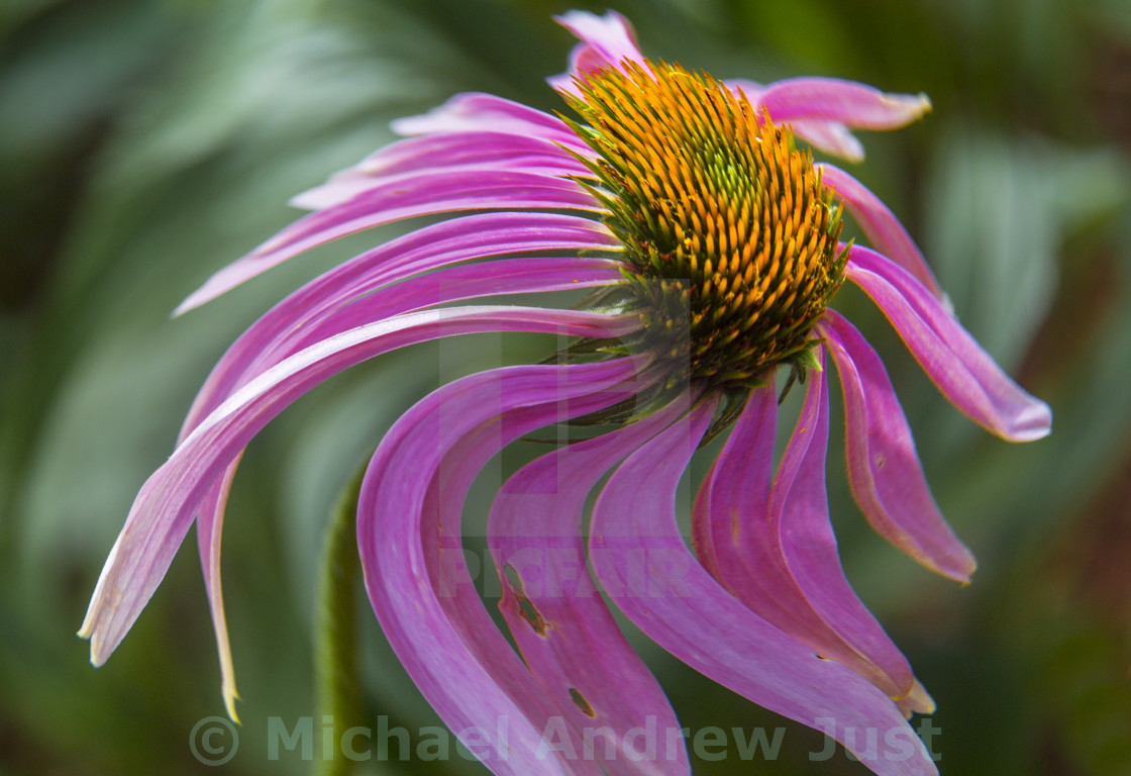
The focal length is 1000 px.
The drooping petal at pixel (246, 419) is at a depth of 9 centimeters.
